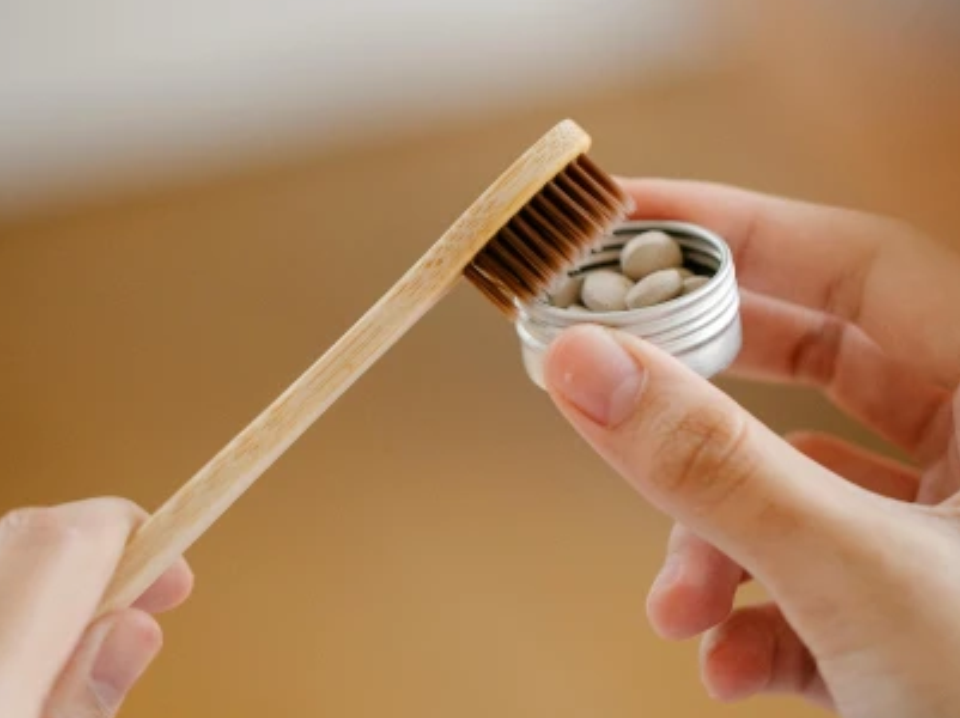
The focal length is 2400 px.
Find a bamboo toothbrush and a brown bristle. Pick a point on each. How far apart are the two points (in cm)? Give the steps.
Bamboo toothbrush: at (470, 250), depth ≈ 43.7 cm
Brown bristle: at (549, 235), depth ≈ 44.3 cm
Offset across the image ≈ 1.5 cm
Depth offset = 44.3 − 43.7 = 0.6 cm
Distance = √(offset across the image² + depth offset²) = √(1.5² + 0.6²) = 1.6 cm
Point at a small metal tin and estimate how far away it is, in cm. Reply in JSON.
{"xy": [664, 324], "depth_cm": 43.4}
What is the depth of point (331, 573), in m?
0.628
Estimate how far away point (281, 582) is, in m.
0.624
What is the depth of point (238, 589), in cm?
62.2
